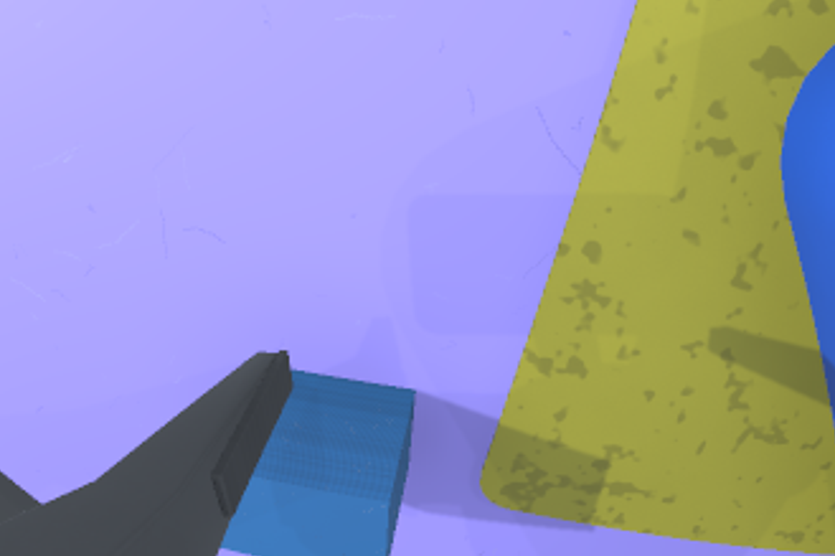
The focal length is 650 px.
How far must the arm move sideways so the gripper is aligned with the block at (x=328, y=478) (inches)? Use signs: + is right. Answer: -2.0
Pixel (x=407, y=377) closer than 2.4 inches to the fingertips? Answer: Nope
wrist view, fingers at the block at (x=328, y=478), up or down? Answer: down
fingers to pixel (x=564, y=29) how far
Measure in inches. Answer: 3.2
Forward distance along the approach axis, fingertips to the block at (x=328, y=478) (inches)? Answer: 1.1
